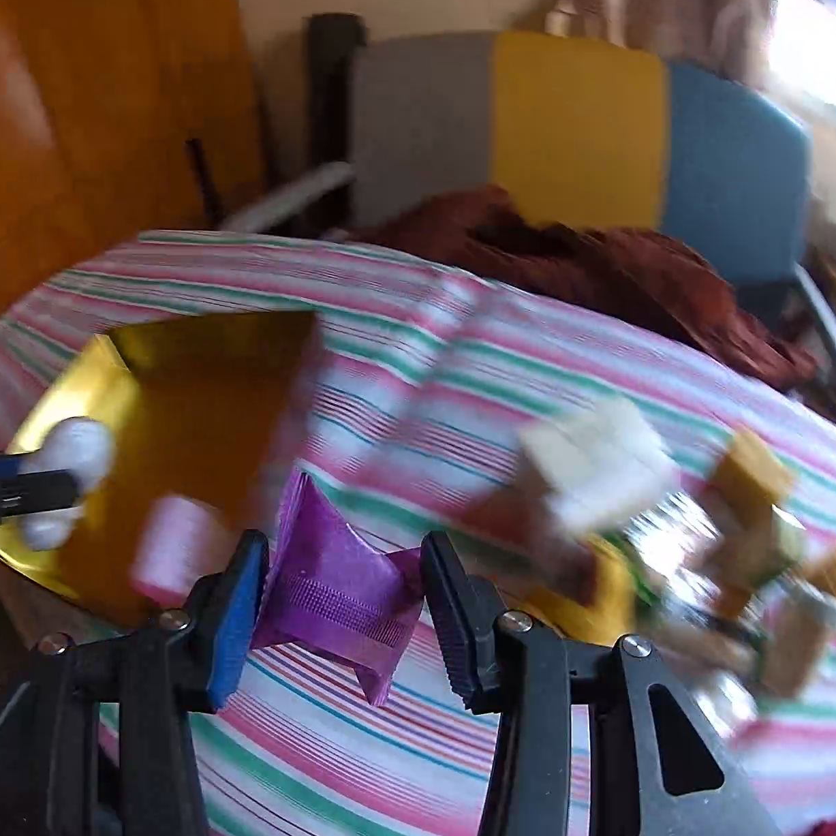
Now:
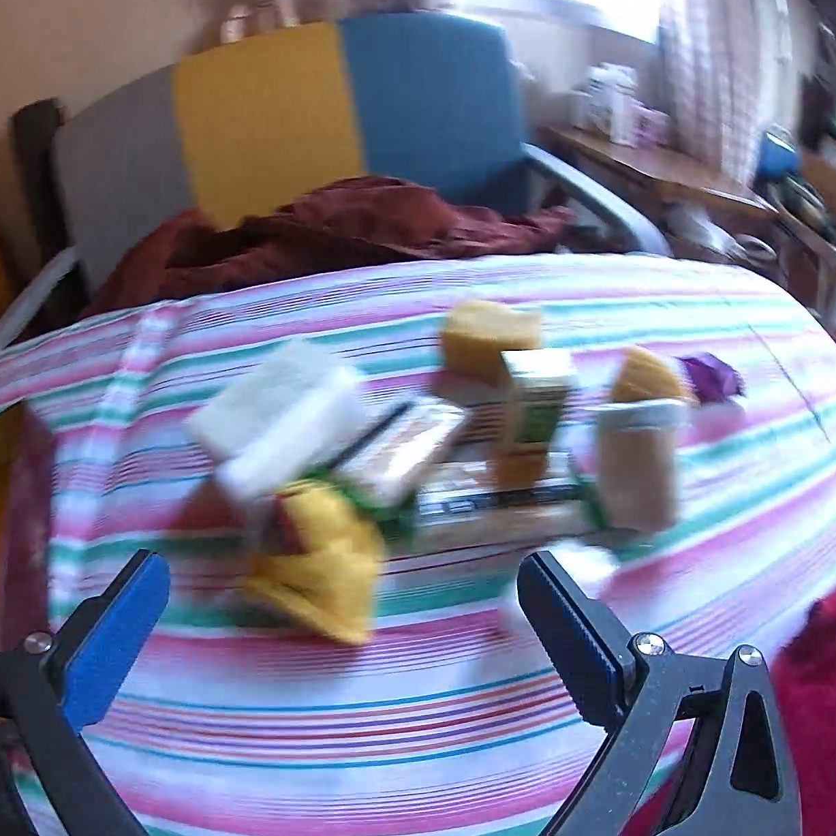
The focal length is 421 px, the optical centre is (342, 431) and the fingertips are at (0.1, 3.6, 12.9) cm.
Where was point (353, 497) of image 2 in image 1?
[636, 576]
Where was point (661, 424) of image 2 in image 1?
[830, 623]
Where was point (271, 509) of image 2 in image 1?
[584, 560]
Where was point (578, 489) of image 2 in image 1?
[759, 642]
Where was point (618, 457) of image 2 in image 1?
[793, 631]
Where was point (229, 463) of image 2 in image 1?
[564, 499]
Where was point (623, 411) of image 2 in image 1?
[816, 600]
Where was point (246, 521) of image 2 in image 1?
[541, 551]
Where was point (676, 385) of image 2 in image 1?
out of view
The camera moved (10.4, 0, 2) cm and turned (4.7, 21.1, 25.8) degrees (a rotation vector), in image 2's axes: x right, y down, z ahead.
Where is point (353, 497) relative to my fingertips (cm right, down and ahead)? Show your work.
Same point in image 1: (636, 576)
Lens distortion: too large to triangulate
Depth ≈ 20.5 cm
Right of the camera = (x - centre x) × depth / focal length = (353 - 342) × 20.5 / 421 = 0.5 cm
Down from the camera = (y - centre y) × depth / focal length = (497 - 431) × 20.5 / 421 = 3.2 cm
From the fingertips = (right, down, depth) - fingertips = (0.5, 3.2, 20.5) - (0.1, 3.6, 12.9) = (0.4, -0.4, 7.6) cm
Would the fingertips close on that exact spot? no
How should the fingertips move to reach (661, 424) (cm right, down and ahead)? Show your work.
Same point in image 1: (830, 623)
Lens distortion: too large to triangulate
Depth ≈ 17.1 cm
Right of the camera ≈ 16.5 cm
Down from the camera ≈ -0.3 cm
From the fingertips = (right, down, depth) - fingertips = (16.5, -0.3, 17.1) - (0.1, 3.6, 12.9) = (16.4, -3.9, 4.2) cm
Would the fingertips close on that exact spot? no
